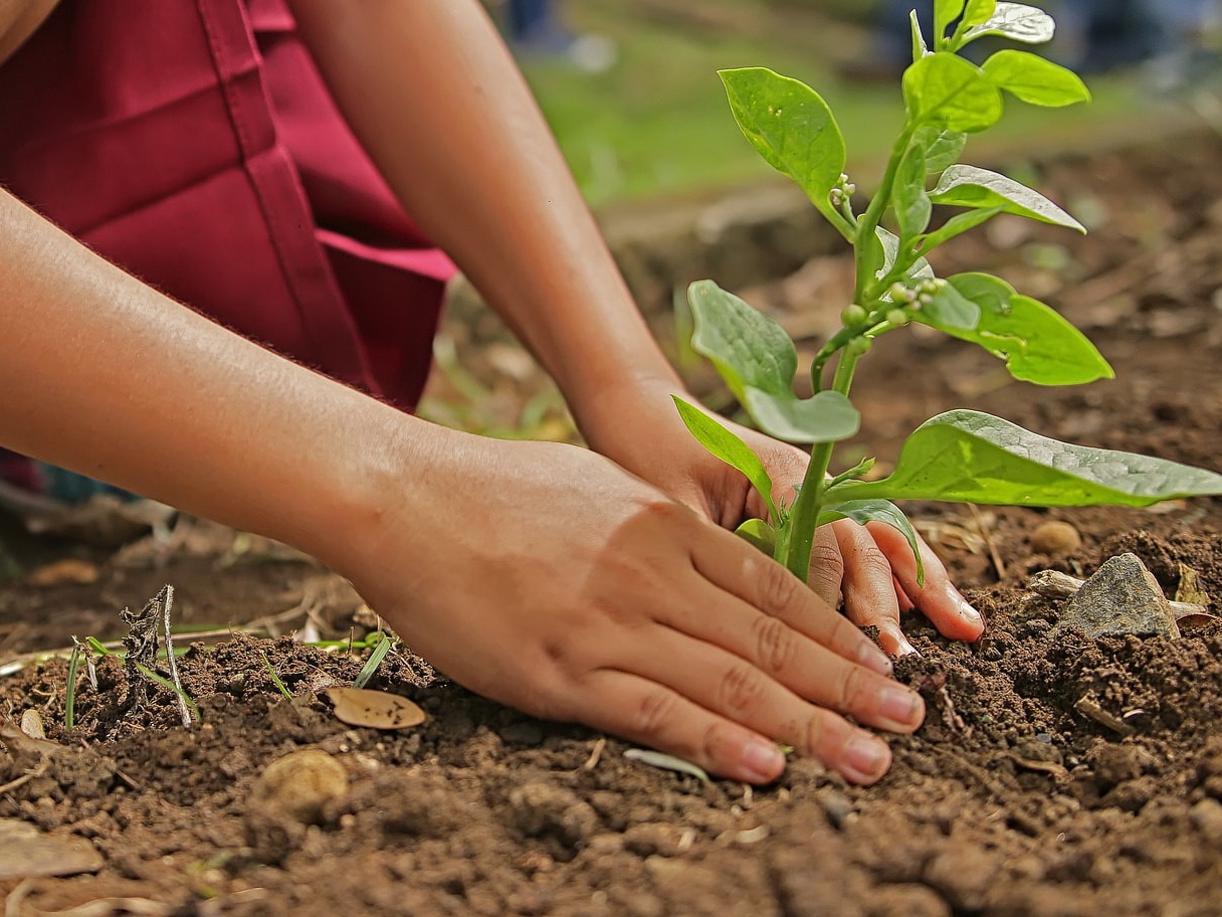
**The gray stone at (1119, 602) — how wide is it in reality, in cm?**
The physical width of the gray stone at (1119, 602) comes out to 3.1 cm.

**Could you tell me how far apart the green leaf at (1023, 469) and the gray stone at (1119, 602) really are, in cm?**
A string stretched from the green leaf at (1023, 469) to the gray stone at (1119, 602) would measure 10.7 cm.

**Tell me the distance from the viewpoint to the young plant. Use cm.**
The distance from the camera to the young plant is 62.6 cm.

